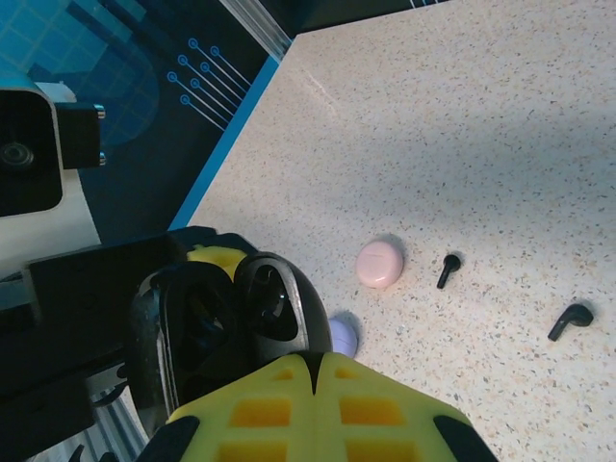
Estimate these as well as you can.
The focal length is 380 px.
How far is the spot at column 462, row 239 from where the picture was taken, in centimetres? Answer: Approximately 34.6 cm.
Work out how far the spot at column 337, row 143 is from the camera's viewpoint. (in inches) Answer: 20.2 in, roughly.
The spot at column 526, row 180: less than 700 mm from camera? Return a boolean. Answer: True
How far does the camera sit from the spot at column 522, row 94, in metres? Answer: Around 0.371 m.
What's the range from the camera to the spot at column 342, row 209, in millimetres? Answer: It's roughly 454 mm from the lens.
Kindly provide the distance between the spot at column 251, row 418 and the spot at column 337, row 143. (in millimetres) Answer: Roughly 470 mm.
